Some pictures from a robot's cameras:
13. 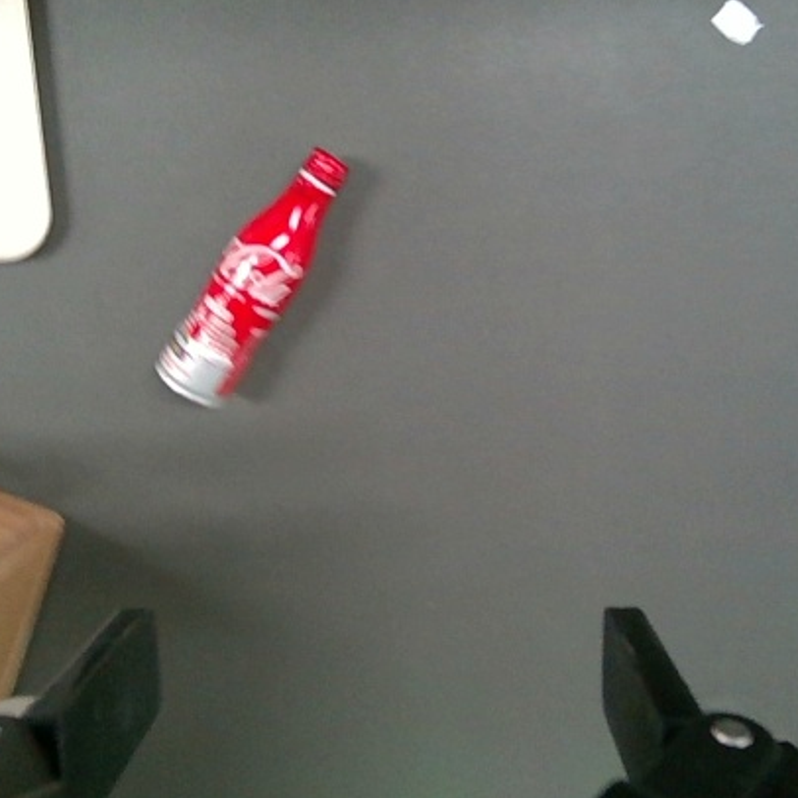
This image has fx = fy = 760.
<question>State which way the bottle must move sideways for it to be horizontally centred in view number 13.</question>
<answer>Right</answer>
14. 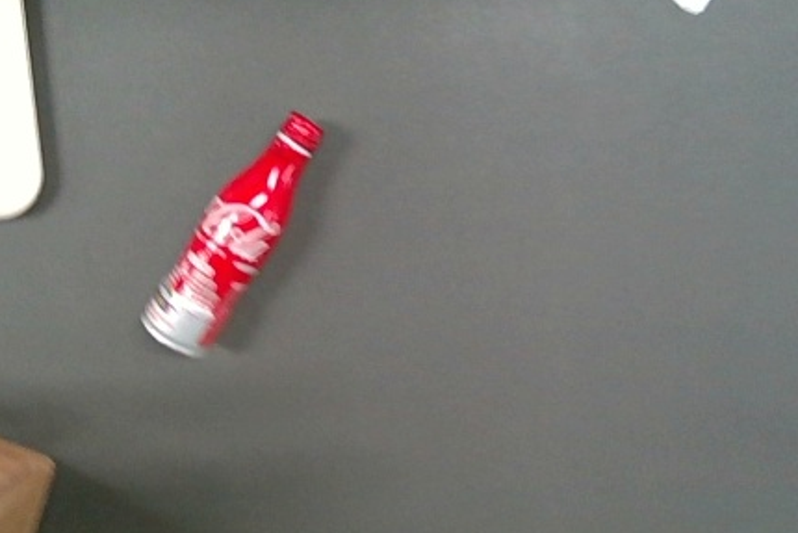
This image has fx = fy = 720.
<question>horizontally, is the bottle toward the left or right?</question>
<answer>Left</answer>
